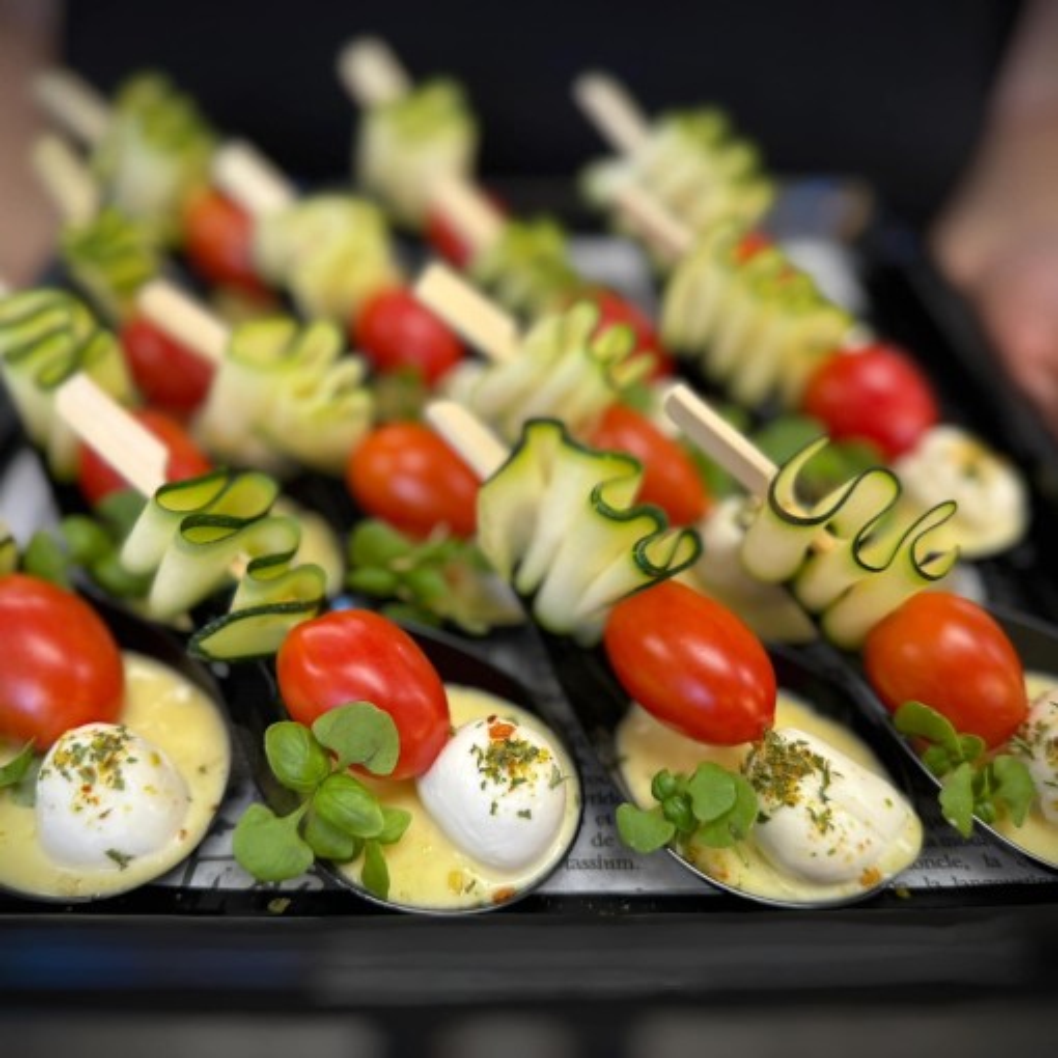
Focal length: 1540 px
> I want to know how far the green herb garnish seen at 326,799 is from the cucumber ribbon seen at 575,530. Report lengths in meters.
about 0.066 meters
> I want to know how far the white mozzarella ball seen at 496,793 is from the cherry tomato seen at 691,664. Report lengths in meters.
about 0.042 meters
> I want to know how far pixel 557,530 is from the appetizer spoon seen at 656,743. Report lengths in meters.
about 0.045 meters
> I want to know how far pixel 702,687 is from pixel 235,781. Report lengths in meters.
about 0.087 meters
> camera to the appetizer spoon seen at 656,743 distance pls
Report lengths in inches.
about 11.5 inches
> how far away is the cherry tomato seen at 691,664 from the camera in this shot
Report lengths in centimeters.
about 27.7 centimeters
